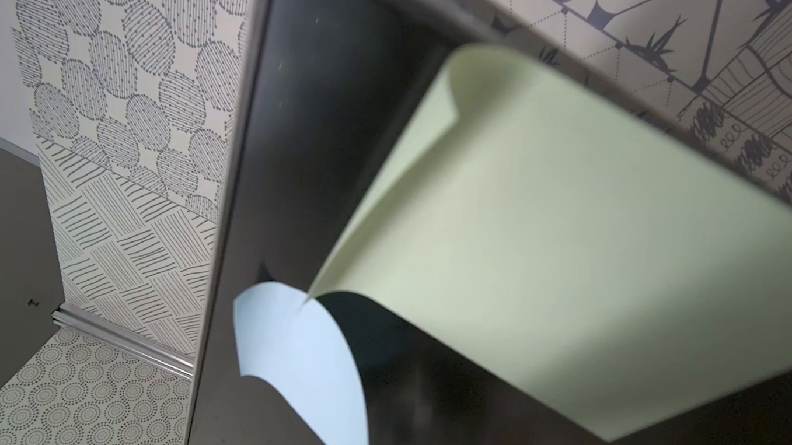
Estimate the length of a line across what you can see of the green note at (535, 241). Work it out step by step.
Actual size ~ 6.7 cm
Opposite edges: (388, 157), (771, 377)
Apparent size = sqrt((771 - 388)**2 + (377 - 157)**2) = 442 px
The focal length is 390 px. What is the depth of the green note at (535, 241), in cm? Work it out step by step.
Depth = focal length * actual size / apparent size = 390 * 6.7 / 442 = 5.9 cm
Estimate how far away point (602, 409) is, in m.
0.08
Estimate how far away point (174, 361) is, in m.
0.83
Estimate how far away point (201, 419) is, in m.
0.18
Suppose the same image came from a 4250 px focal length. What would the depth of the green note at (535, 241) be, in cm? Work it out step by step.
Depth = focal length * actual size / apparent size = 4250 * 6.7 / 442 = 64.4 cm
